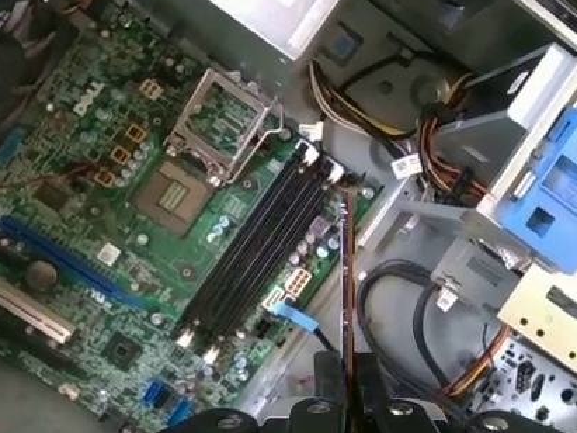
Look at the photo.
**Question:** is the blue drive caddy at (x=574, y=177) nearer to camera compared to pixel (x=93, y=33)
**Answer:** yes

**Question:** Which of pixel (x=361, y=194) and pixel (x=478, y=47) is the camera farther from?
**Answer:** pixel (x=361, y=194)

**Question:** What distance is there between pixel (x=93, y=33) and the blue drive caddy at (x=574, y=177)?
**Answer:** approx. 30.9 centimetres

